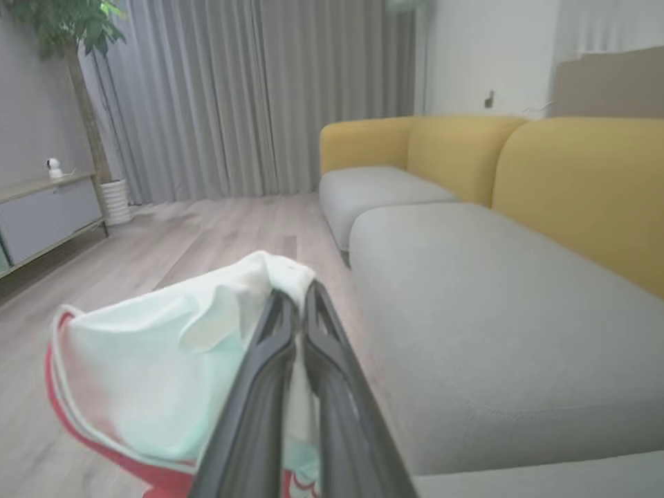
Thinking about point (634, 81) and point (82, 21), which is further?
point (82, 21)

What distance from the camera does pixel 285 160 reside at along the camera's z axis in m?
3.46

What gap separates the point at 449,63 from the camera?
8.419 ft

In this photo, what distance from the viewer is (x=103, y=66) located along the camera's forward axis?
2997 mm

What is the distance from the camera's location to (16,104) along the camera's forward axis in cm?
202.6

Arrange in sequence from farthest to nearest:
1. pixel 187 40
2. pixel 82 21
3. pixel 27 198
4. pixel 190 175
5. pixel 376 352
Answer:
pixel 190 175
pixel 187 40
pixel 82 21
pixel 27 198
pixel 376 352

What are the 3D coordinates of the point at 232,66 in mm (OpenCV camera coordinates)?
(-935, -1715, 3122)

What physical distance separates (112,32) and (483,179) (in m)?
2.72

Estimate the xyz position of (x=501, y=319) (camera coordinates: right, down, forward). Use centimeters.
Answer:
(31.9, 13.3, 66.3)

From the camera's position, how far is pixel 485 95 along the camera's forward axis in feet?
6.97

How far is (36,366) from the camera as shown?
42.26 inches

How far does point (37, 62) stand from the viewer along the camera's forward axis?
2246mm

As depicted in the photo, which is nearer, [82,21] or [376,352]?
[376,352]

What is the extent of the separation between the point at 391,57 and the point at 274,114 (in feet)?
3.95

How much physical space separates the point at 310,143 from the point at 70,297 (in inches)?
99.88

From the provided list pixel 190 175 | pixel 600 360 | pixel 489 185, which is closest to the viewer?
pixel 600 360

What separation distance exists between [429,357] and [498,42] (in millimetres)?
2017

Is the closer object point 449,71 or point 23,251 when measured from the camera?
point 23,251

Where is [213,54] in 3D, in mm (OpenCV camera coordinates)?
(-1098, -1810, 3072)

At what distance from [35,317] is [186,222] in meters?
1.45

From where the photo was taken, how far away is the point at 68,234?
1999mm

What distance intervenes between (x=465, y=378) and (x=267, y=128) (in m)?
3.24

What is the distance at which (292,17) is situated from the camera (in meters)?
3.04
